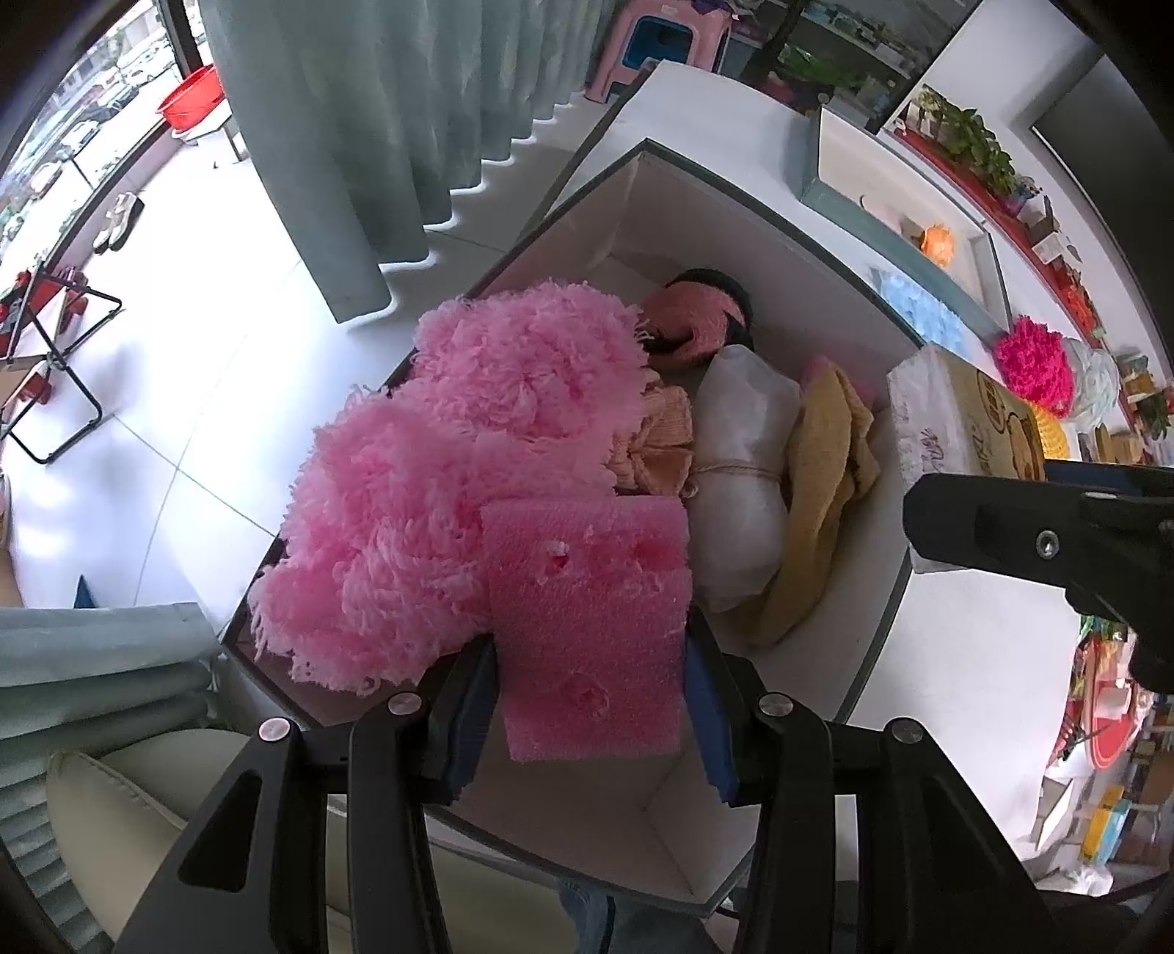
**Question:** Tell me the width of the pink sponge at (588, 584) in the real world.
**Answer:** 1.7 inches

